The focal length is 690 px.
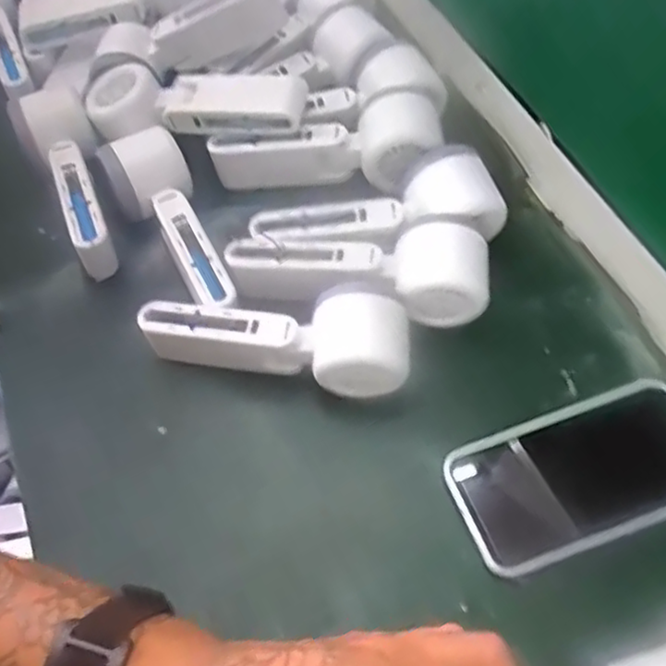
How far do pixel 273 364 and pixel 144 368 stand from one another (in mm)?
94

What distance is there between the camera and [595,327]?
0.457m

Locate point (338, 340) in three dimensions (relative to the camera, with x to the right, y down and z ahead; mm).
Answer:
(3, 4, 402)

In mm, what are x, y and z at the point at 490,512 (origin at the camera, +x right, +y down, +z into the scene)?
(88, 101, 396)

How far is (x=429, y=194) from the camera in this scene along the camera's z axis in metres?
0.457

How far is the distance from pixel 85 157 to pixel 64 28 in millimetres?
108

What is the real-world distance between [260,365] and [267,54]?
0.858 feet

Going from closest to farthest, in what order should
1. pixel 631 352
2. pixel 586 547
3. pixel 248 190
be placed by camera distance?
1. pixel 586 547
2. pixel 631 352
3. pixel 248 190

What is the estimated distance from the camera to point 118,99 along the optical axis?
1.580 feet

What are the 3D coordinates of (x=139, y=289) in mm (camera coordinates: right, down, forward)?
(-134, -30, 471)

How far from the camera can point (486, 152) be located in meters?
0.526

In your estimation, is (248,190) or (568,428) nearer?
(568,428)

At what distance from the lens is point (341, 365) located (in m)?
0.401

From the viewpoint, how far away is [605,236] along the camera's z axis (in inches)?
19.57

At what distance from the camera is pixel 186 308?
424 mm

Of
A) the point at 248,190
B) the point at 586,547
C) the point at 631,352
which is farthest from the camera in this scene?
the point at 248,190

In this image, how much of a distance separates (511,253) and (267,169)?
0.181 metres

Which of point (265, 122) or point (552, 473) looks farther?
point (265, 122)

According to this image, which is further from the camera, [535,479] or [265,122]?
[265,122]

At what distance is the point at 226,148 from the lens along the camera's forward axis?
49.1cm

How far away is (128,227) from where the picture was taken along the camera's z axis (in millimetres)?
494

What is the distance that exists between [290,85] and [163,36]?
106 mm

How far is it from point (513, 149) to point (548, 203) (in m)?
0.055
